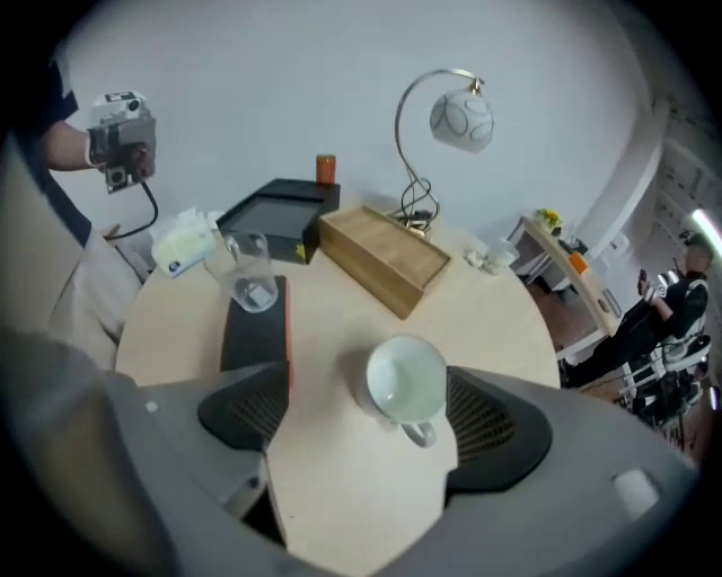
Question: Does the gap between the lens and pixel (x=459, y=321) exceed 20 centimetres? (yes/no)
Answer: Yes.

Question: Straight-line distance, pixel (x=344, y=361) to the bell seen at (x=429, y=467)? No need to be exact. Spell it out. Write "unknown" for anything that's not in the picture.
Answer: unknown

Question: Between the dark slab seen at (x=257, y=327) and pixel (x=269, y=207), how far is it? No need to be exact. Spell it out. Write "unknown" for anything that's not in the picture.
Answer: Twenty-eight centimetres.

